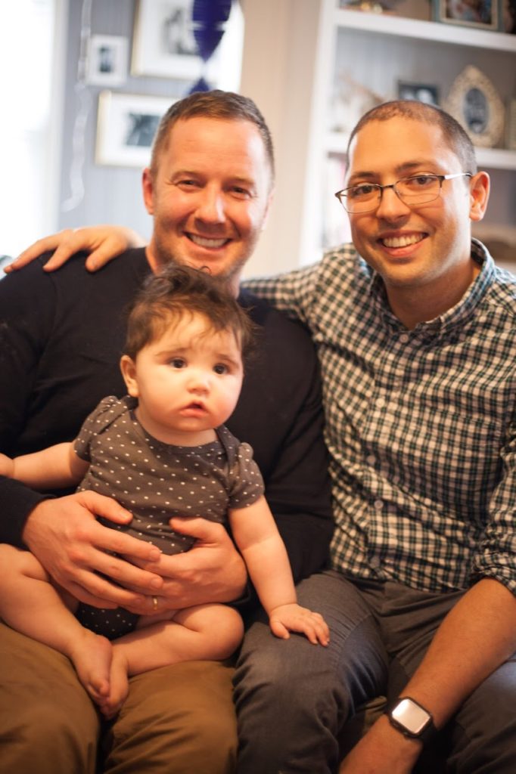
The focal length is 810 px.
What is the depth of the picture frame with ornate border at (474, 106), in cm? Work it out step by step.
Opposite edges: (454, 80), (501, 138)
True size ≈ 28.6 cm
Size in pixels = √((501 − 454)² + (138 − 80)²) = 75 px
Distance from the camera = focal length × true size ÷ size in pixels = 810 × 28.6 ÷ 75 = 308.9 cm
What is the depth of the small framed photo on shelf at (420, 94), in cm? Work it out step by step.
Opposite edges: (396, 89), (439, 96)
True size ≈ 16.1 cm
Size in pixels = √((439 − 396)² + (96 − 89)²) = 44 px
Distance from the camera = focal length × true size ÷ size in pixels = 810 × 16.1 ÷ 44 = 296.4 cm
